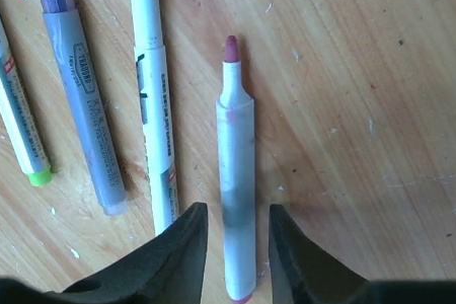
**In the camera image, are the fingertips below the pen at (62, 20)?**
Yes

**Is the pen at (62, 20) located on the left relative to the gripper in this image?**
Yes

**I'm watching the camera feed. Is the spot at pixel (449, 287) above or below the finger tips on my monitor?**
Below

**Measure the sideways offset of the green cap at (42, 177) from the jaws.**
Left by 8 cm

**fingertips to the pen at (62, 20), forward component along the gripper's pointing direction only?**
Around 3 cm

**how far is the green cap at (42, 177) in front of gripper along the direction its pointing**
Around 2 cm

